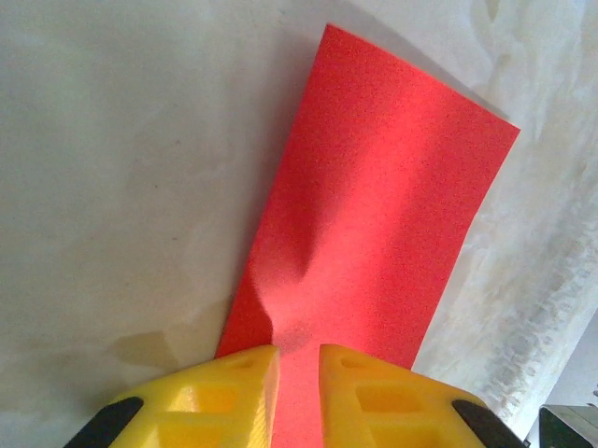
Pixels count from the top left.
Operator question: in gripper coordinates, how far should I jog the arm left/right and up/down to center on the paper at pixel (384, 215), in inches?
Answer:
0.9 inches to the right, then 1.3 inches up
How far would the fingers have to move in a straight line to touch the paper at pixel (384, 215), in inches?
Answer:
~1.7 inches
